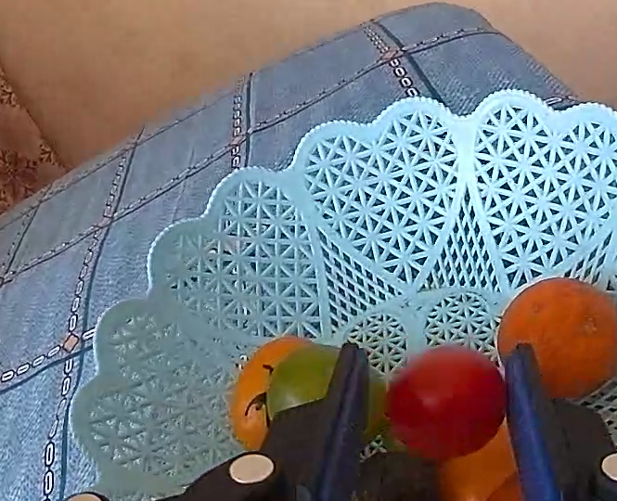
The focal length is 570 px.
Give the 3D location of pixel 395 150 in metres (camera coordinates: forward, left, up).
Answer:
(0.236, -0.036, 0.042)

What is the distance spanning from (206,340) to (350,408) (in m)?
0.132

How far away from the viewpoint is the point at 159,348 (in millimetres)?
211

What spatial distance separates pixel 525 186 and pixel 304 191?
93 millimetres

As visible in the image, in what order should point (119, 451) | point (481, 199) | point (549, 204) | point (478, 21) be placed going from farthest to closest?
point (478, 21)
point (481, 199)
point (549, 204)
point (119, 451)

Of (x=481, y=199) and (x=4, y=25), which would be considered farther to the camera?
(x=4, y=25)

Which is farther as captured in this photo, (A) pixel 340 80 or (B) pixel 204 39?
(B) pixel 204 39

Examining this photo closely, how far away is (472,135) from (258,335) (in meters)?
0.119

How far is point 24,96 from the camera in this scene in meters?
1.131

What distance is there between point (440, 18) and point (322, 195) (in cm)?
25.0

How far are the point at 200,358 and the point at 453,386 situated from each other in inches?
5.19

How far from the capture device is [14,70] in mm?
1089

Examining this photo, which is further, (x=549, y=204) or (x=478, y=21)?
(x=478, y=21)

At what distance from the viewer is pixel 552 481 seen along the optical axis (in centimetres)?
7.2

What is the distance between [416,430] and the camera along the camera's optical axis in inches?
4.39

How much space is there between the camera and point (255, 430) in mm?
176

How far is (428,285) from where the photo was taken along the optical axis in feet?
0.748

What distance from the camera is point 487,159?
217 mm

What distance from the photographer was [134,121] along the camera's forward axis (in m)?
1.184

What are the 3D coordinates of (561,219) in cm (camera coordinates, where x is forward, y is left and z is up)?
(19.5, -9.3, 1.1)

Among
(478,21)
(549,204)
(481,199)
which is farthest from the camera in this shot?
(478,21)

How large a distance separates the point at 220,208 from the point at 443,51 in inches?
8.41

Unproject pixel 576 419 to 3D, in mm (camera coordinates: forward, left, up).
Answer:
(86, -44, -30)
